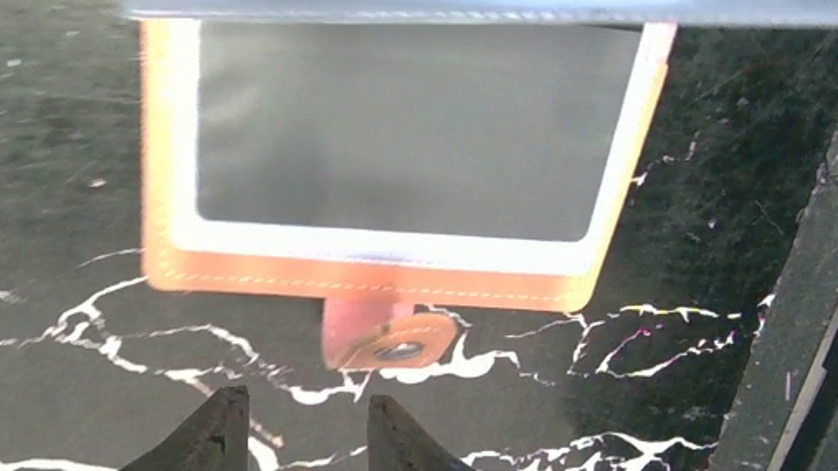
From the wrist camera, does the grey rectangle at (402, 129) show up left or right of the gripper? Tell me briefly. Easy: right.
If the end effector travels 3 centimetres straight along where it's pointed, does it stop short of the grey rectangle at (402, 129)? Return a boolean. true
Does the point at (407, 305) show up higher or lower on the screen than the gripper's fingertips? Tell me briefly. In the camera image, the point at (407, 305) appears higher than the gripper's fingertips.
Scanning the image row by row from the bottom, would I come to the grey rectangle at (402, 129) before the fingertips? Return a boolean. False.
